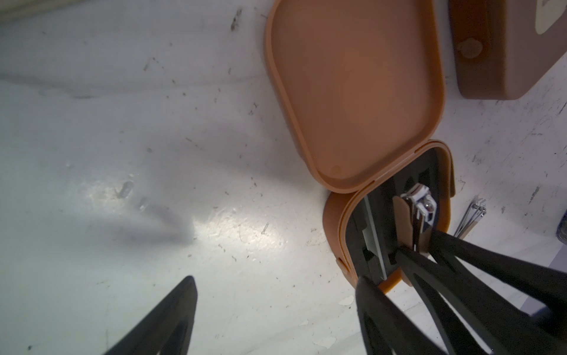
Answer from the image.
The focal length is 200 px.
Find the offset of the brown rounded-square plastic case near (353, 59) from the fingertip point, expressed in the gripper frame. Roughly is fine. Don't use digits.
Answer: four centimetres right, then nine centimetres up, then six centimetres forward
